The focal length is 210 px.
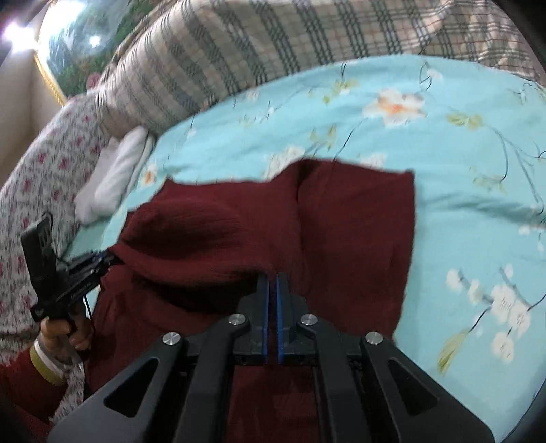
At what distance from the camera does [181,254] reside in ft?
0.501

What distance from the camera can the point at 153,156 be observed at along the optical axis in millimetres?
526

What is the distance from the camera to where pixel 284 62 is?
355mm

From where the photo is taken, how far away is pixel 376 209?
0.501 feet

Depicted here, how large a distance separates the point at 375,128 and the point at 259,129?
0.670 ft

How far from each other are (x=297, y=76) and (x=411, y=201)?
370 mm

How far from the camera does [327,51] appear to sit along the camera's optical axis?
0.313 meters

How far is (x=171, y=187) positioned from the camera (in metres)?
0.309

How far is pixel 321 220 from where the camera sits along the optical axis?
6.62 inches

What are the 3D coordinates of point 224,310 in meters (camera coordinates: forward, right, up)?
(0.153, -0.037, -0.067)

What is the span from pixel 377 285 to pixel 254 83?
0.485 m

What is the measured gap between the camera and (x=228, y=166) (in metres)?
0.343

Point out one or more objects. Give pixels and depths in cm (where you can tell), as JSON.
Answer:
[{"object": "pink flowered fabric", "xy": [37, 177]}, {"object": "sweater", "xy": [358, 238], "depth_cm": 14.4}]

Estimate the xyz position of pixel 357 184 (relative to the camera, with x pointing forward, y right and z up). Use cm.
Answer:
(17.8, 8.0, 3.7)

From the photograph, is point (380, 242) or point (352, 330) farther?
point (380, 242)

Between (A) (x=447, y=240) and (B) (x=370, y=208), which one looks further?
(B) (x=370, y=208)

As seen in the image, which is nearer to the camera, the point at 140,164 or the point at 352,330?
the point at 352,330

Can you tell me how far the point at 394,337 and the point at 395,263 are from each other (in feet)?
0.160
